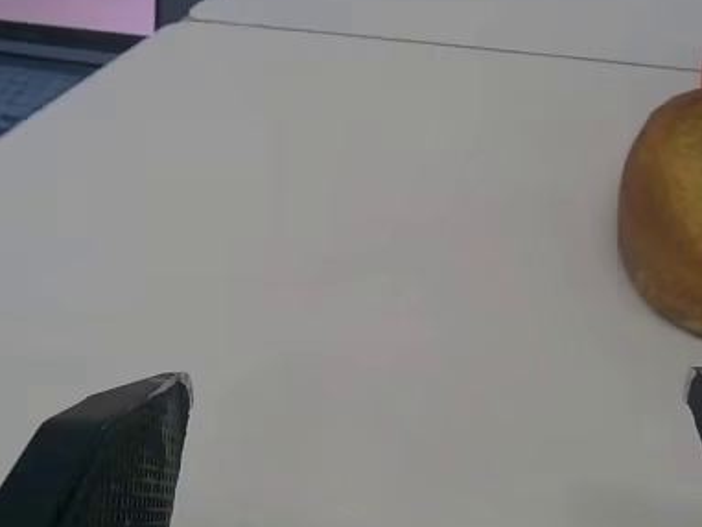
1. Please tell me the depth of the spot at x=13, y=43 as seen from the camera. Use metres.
About 0.817 metres
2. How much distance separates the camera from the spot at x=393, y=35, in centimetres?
About 33.2 centimetres
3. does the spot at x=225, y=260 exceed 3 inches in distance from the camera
Yes
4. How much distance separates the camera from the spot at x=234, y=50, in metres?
About 0.337 metres
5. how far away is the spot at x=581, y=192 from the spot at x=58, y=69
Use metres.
About 0.696 metres
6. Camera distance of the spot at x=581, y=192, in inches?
About 8.3 inches
